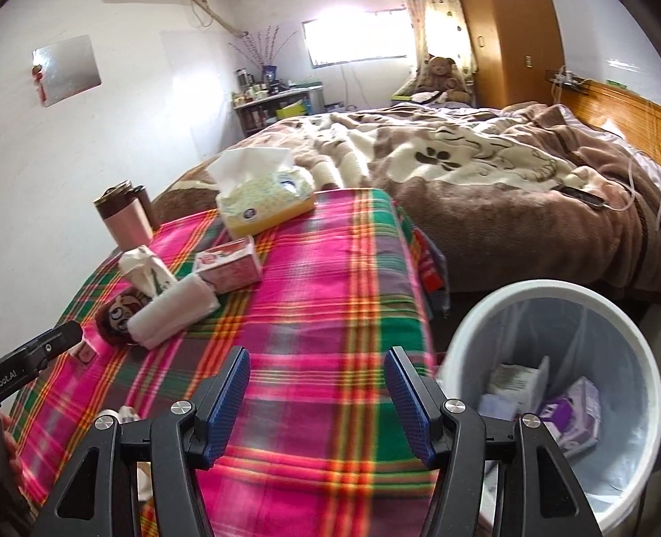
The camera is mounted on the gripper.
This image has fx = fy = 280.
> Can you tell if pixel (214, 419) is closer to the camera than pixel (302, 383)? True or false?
true
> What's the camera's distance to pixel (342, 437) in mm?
157 mm
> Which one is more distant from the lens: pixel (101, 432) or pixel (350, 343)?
pixel (350, 343)
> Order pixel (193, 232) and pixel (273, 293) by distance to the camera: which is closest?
pixel (273, 293)
